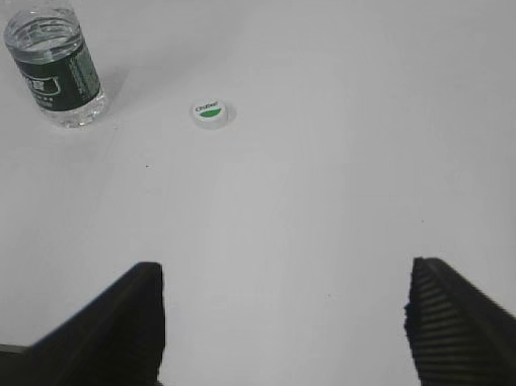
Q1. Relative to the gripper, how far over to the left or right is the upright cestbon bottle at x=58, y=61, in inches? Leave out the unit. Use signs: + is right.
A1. -7.0

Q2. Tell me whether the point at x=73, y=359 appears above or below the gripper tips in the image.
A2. below

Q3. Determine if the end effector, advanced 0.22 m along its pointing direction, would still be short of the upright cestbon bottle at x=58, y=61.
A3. yes

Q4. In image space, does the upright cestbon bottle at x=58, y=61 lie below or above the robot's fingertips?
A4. above

